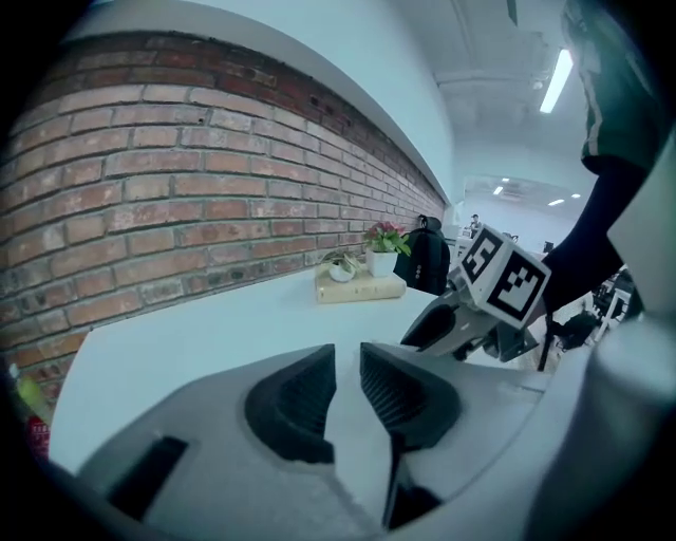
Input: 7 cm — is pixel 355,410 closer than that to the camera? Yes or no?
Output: No
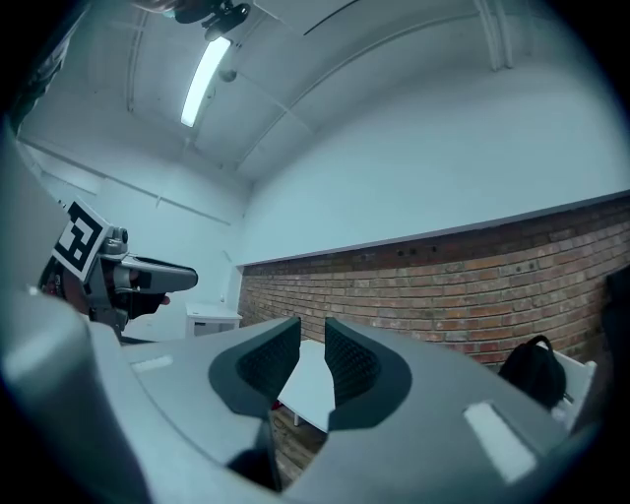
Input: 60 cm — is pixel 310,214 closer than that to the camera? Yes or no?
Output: No
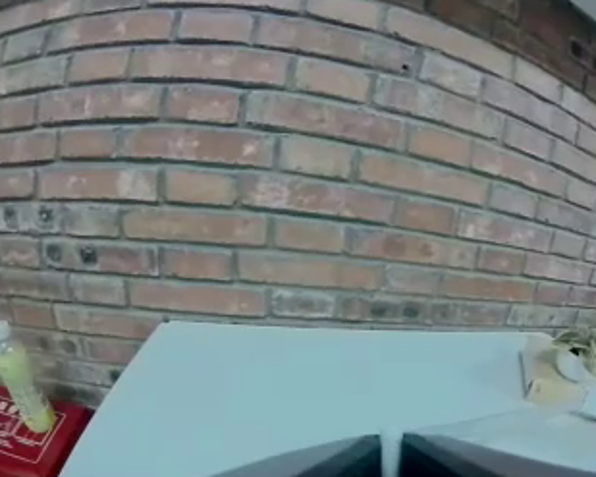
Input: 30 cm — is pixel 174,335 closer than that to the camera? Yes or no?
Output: No
